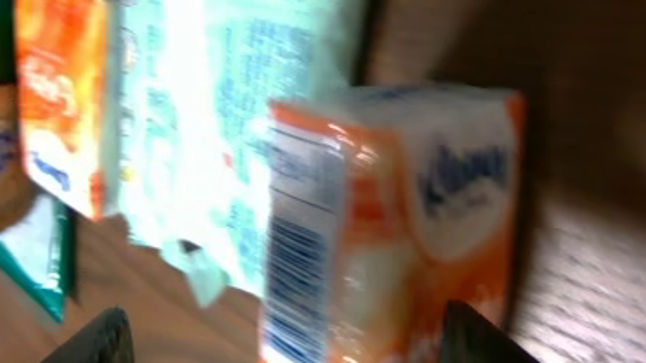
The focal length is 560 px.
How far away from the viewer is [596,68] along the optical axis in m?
0.11

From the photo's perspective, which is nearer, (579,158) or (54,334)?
(579,158)

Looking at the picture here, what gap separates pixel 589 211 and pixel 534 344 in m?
0.03

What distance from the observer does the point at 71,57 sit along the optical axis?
16.4cm

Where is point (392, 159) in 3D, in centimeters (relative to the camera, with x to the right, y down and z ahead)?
(1.0, -0.3, 8.4)

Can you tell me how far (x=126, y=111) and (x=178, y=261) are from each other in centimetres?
4.9

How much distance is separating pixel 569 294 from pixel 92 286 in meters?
0.20

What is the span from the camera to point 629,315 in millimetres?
116

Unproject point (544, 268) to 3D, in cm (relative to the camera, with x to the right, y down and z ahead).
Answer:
(4.6, 1.8, 12.3)

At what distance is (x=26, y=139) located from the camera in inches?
7.57

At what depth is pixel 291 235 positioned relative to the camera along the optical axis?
9.1 cm

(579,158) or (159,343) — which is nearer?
(579,158)

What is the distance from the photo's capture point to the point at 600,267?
0.12m

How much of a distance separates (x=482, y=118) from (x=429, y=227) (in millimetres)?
24

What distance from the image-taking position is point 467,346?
0.08m

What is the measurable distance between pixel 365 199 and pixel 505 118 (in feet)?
0.13

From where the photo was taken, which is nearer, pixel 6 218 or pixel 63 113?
pixel 63 113

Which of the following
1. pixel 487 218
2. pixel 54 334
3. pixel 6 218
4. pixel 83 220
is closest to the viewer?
pixel 487 218

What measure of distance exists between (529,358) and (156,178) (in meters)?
0.12

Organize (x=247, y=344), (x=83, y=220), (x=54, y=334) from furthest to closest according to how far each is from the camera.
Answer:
1. (x=54, y=334)
2. (x=83, y=220)
3. (x=247, y=344)

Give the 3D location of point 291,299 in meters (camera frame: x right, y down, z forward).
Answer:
(-0.006, 0.020, 0.094)

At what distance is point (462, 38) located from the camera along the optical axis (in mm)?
123

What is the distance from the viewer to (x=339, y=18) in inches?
4.86
